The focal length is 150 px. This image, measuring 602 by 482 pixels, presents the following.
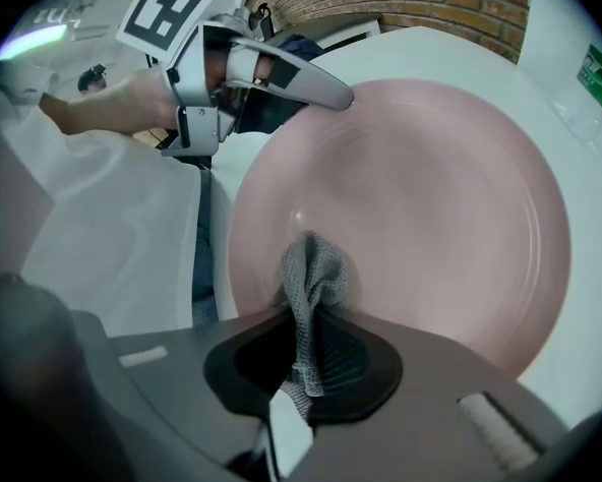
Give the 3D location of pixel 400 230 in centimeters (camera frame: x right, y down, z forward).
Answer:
(6.9, -0.7, 9.6)

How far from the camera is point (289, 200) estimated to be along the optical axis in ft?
0.45

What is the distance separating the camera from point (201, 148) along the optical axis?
0.11 m

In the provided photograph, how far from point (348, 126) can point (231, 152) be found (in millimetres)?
218

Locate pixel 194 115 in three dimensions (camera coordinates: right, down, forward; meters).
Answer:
(-0.083, -0.094, 0.083)

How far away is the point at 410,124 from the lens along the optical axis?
0.09 meters

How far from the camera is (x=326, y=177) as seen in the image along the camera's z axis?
126mm

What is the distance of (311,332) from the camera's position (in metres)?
0.09

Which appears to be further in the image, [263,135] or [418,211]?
[263,135]

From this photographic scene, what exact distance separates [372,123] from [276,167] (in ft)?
0.32

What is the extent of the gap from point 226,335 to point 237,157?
0.25m

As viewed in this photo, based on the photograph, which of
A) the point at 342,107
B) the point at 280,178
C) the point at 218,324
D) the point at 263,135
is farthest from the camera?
the point at 263,135

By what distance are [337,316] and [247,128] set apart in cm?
18.3

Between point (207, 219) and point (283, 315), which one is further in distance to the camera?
point (207, 219)

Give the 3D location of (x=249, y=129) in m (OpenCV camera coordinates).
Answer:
(-0.054, -0.114, 0.132)

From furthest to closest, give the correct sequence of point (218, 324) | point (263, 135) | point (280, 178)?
point (263, 135), point (280, 178), point (218, 324)

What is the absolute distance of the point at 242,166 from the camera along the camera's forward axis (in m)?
0.21

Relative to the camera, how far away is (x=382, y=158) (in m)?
0.11

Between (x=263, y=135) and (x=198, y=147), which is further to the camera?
(x=263, y=135)

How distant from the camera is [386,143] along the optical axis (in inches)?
4.16

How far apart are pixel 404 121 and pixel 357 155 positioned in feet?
0.17

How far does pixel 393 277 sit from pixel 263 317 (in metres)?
0.09

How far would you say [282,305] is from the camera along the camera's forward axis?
10.0 centimetres
